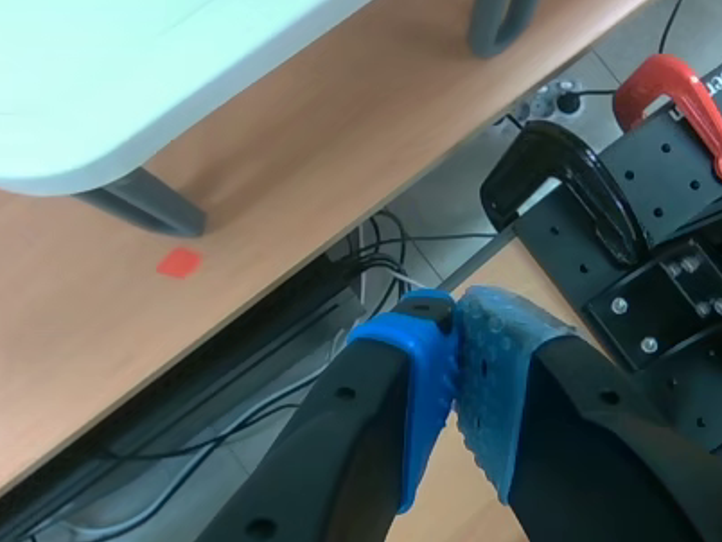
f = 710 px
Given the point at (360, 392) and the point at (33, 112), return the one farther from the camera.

the point at (33, 112)

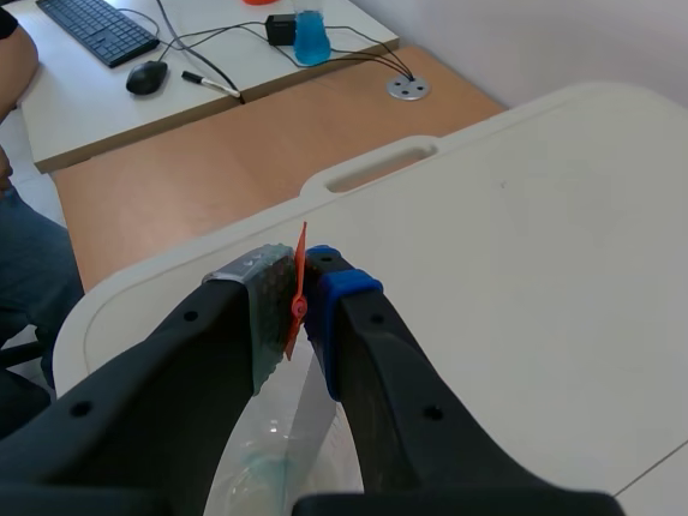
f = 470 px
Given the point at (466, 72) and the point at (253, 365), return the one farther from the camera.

the point at (466, 72)

